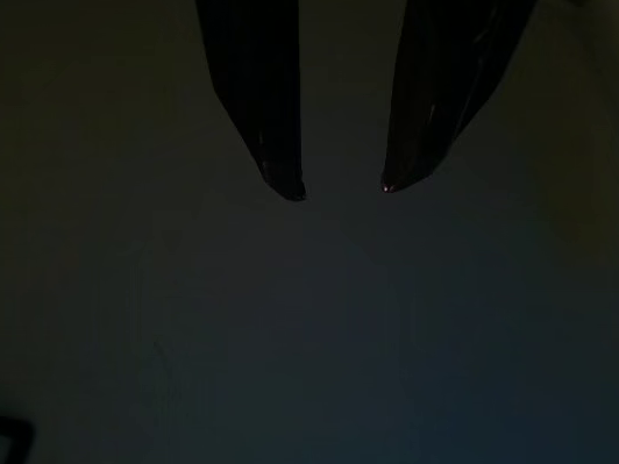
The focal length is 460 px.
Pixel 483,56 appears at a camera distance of 69 millimetres.
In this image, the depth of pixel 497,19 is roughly 65 millimetres.
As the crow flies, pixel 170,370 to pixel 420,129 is 231 millimetres.
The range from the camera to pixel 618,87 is 797 millimetres.
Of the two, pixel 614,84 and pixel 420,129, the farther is pixel 614,84.
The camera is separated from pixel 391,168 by 103 millimetres.
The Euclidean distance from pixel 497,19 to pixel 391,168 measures 42 millimetres.
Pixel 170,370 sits 265 millimetres from the camera.
